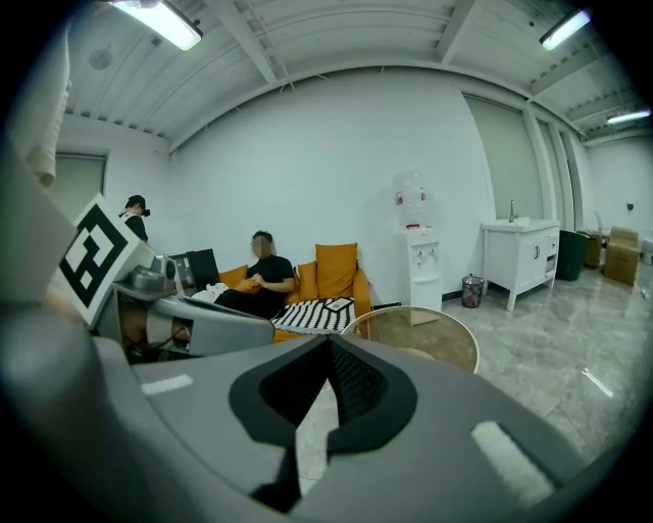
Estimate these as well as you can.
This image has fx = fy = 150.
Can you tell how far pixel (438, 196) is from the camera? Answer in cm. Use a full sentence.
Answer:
Pixel (438, 196) appears at a camera distance of 120.1 centimetres.
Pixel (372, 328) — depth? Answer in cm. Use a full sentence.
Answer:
The distance between the lens and pixel (372, 328) is 83.8 centimetres.
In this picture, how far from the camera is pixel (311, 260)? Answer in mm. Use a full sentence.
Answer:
From where the picture was taken, pixel (311, 260) is about 1519 millimetres away.
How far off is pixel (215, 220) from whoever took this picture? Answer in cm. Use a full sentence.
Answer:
The estimated depth of pixel (215, 220) from the camera is 162.4 centimetres.
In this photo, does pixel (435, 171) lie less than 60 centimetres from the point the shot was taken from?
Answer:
no
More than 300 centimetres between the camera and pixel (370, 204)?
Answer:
no
